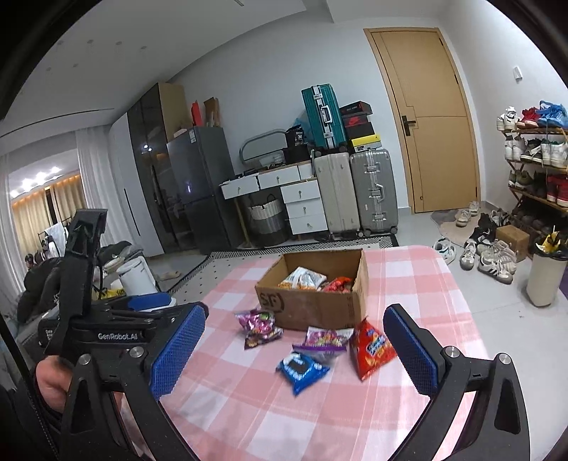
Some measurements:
Looking through the camera, the spot at (x=292, y=97) is about two hundred thirty-eight centimetres away.
The distance from the camera to the spot at (x=192, y=185) exceeds that to the spot at (x=273, y=345) by two hundred twenty centimetres.
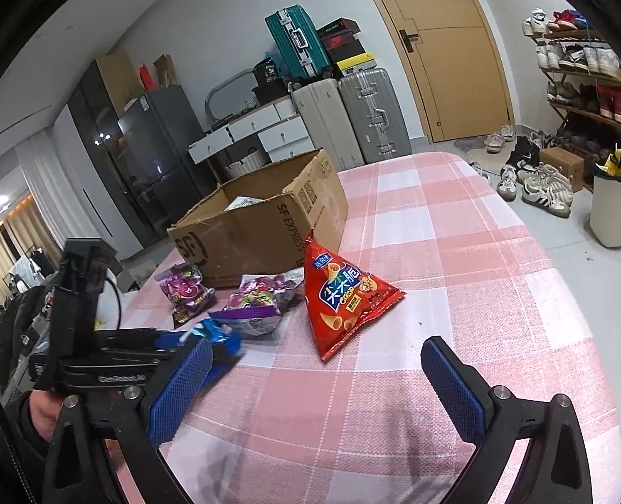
Looking through the camera, the spot at (x=397, y=281) is about twenty-five centimetres away.
The distance from the camera to the spot at (x=277, y=317) exceeds that to the spot at (x=448, y=463) by thirteen centimetres.
